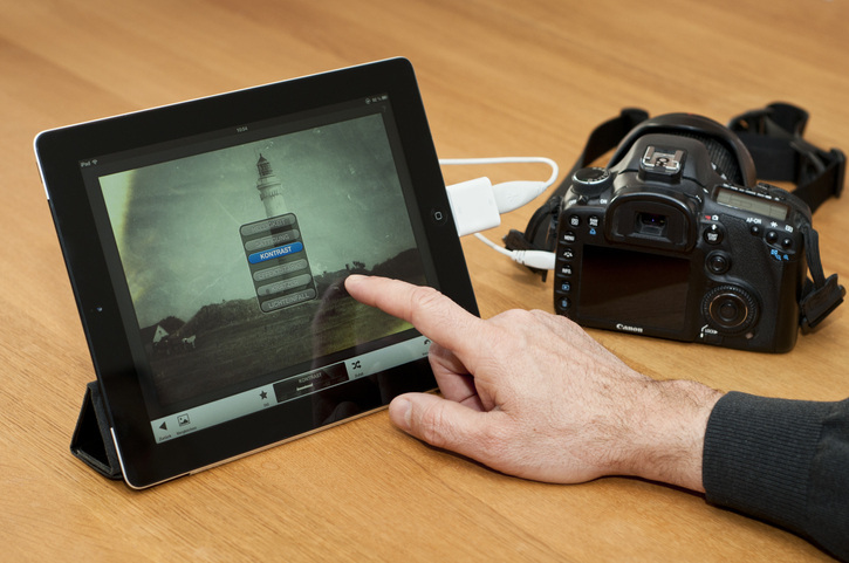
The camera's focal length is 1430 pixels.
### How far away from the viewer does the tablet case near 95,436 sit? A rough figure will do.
Roughly 0.82 m.

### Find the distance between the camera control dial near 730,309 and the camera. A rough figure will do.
It's 0.89 m away.

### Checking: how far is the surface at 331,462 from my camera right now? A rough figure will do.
I'd estimate 0.81 m.

